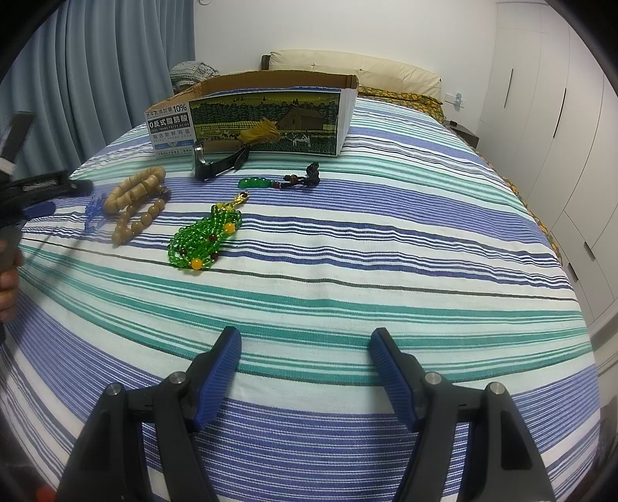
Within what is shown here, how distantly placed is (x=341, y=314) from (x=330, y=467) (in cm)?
8.2

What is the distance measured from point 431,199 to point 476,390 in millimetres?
196

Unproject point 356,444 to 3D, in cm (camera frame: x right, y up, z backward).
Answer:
(2.3, -8.0, -8.3)

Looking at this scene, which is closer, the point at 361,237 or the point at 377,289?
the point at 377,289

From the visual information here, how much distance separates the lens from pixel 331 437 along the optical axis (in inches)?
3.39

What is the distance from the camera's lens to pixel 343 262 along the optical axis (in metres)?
0.153

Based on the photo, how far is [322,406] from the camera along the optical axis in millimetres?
96

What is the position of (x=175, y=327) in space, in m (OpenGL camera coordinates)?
(-0.074, -0.035, -0.119)

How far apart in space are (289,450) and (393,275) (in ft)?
0.388

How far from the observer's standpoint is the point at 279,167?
0.239 meters

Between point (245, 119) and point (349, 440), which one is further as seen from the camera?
point (245, 119)

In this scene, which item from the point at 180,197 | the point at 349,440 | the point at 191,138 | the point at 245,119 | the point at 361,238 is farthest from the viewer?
the point at 191,138

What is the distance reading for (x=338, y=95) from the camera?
201mm

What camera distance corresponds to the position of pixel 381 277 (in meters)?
0.145

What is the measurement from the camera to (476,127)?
1.799 m

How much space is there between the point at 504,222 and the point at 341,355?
0.240m

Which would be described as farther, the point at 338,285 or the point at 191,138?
the point at 191,138

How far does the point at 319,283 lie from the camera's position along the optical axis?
0.142 meters

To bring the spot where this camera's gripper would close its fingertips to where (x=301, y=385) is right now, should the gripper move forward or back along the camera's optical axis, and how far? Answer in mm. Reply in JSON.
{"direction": "back", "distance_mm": 27}

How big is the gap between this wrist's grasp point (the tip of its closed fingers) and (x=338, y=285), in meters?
0.034

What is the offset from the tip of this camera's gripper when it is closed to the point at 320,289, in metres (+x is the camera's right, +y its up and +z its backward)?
(0.008, 0.023, -0.010)

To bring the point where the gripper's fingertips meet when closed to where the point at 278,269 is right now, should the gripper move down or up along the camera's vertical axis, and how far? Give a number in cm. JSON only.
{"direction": "up", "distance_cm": 3.5}

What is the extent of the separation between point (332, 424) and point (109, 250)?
0.708 feet

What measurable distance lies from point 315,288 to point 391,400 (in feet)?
0.256

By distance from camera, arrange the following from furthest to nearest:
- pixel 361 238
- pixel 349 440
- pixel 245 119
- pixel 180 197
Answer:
1. pixel 245 119
2. pixel 180 197
3. pixel 361 238
4. pixel 349 440

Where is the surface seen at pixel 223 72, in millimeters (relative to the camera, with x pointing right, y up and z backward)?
(-848, 2026, -1743)

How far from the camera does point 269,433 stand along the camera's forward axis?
0.087 m
